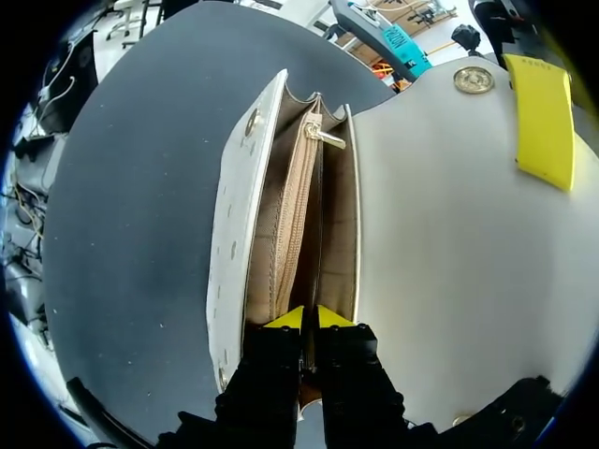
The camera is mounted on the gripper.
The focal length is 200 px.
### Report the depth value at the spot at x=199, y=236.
16.0 centimetres

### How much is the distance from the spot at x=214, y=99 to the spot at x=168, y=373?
29.9 centimetres

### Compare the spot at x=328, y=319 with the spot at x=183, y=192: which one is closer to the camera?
The spot at x=328, y=319

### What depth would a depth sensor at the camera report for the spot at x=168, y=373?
11.6 centimetres

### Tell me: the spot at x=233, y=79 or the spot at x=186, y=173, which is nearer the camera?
The spot at x=186, y=173

